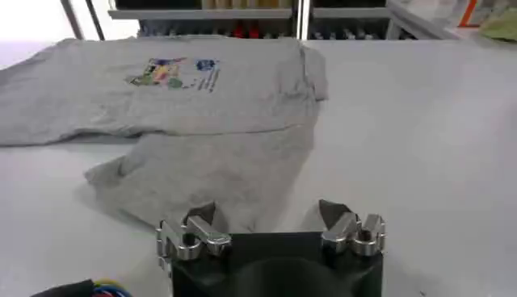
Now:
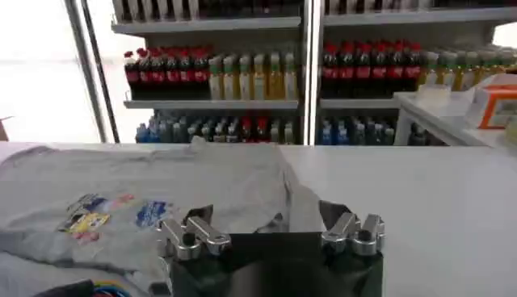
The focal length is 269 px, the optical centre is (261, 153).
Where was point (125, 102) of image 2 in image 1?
[110, 12]
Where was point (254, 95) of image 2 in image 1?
[246, 3]
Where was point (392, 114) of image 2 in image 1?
[382, 25]
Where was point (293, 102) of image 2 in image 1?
[286, 11]
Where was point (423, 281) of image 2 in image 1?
[389, 116]
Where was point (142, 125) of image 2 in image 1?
[130, 39]
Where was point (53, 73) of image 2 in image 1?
out of view
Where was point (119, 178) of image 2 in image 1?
[140, 66]
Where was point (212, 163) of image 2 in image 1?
[220, 54]
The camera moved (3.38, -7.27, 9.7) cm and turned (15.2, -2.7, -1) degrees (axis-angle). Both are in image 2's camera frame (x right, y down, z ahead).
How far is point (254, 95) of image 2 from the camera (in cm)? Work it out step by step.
In image 1: (246, 3)
Lens distortion: small
Corrected for the turn = (246, 3) rotated by (-15.2, 2.7, 1) degrees = (261, 86)
Shift in y = 86 - 95 = -9 px, too small to triangulate
Estimated depth ~ 129.6 cm
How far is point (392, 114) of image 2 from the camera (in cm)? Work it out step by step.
In image 1: (382, 25)
Lens distortion: small
Corrected for the turn = (382, 25) rotated by (-15.2, 2.7, 1) degrees = (388, 105)
Shift in y = 105 - 114 = -9 px, too small to triangulate
Estimated depth ~ 139.6 cm
